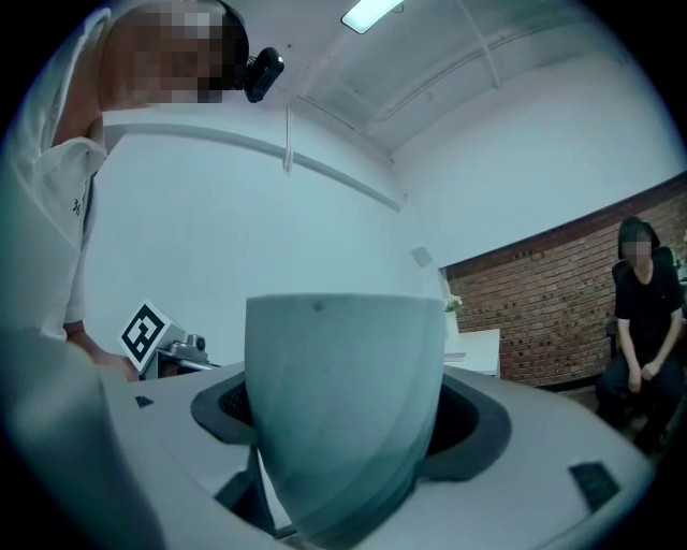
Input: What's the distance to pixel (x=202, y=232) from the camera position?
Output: 0.496 m
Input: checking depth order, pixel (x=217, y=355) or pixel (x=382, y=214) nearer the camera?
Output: pixel (x=217, y=355)
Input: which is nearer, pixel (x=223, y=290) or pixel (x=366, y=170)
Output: pixel (x=223, y=290)
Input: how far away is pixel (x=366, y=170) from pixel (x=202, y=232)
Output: 1.363 m
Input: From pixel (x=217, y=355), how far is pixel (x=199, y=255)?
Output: 0.361 m
